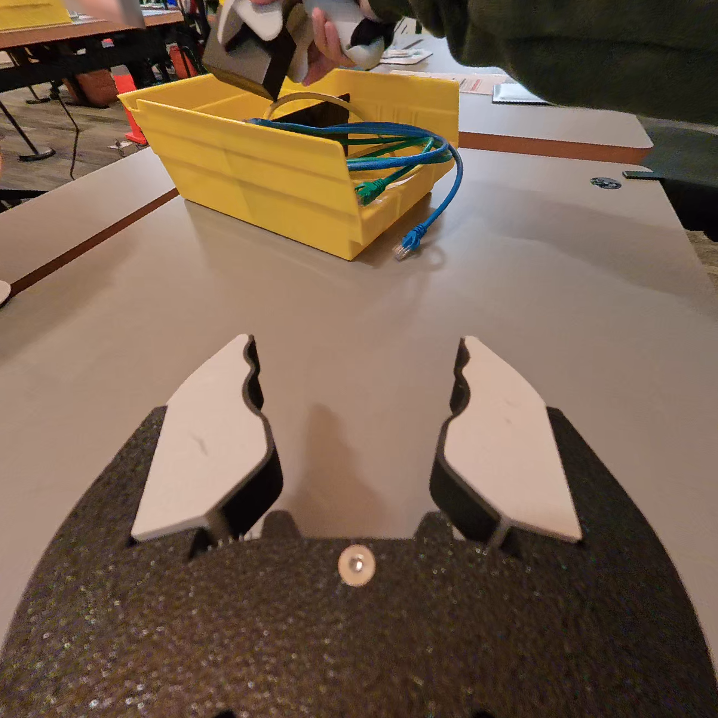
i need the depth for the bin at (272, 182)
Round it.
11 inches
Which is further off, point (356, 415) or the grey table at (349, 310)?
the grey table at (349, 310)
Depth reading at the switch at (248, 66)? Round it.
11 inches
If I'm looking through this camera, how far away is point (668, 303)? Round it.
10 inches
Quick one: point (379, 448) nearer the lens than point (212, 365)?
nope
